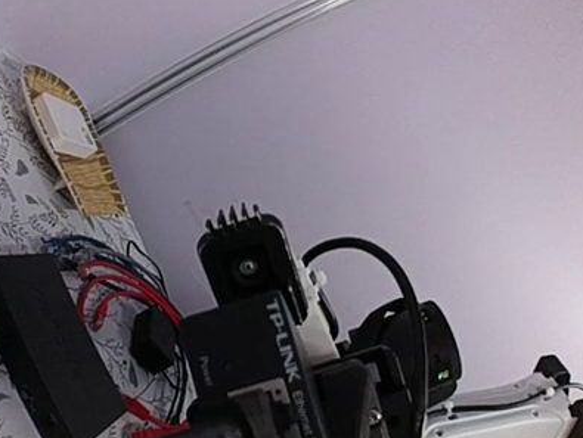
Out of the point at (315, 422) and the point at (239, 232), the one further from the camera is the point at (239, 232).
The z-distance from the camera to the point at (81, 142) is 0.590 meters.
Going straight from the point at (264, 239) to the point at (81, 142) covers 0.479 meters.
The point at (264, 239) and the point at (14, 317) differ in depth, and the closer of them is the point at (264, 239).
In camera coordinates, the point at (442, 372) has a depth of 0.285 meters.
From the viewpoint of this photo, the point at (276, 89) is 0.830 meters away.
